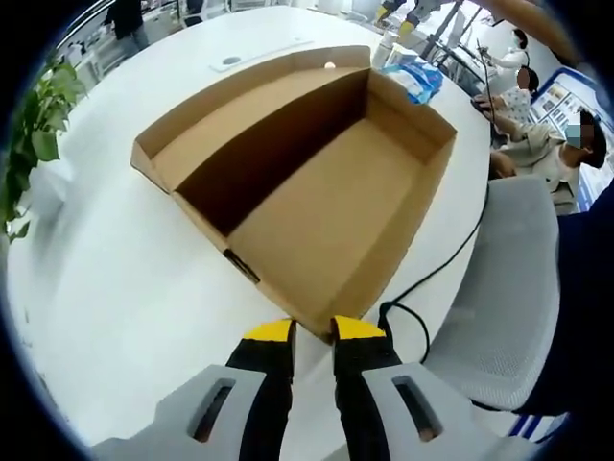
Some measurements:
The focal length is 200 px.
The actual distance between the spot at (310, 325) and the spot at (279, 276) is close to 3.7 inches.
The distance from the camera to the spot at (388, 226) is 9.1 inches.
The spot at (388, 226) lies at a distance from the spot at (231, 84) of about 11.7 inches.
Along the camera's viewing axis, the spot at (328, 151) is 10.0 inches out.
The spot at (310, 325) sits 4.2 inches from the camera.
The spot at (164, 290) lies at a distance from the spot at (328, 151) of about 10.4 inches.
